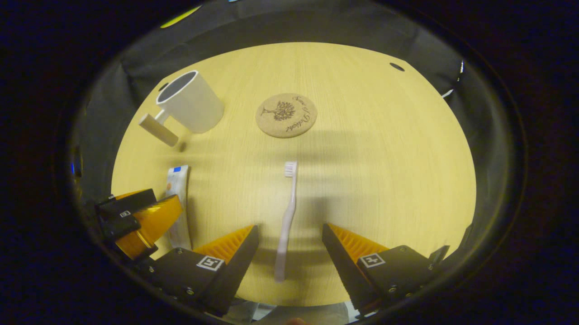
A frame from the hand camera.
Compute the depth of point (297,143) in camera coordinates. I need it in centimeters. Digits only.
18.9
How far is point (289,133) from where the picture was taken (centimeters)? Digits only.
19.3
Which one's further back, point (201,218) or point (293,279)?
point (201,218)
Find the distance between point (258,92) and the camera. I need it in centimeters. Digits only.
22.8
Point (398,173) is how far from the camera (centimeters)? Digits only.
15.7
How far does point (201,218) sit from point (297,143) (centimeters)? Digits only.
17.9
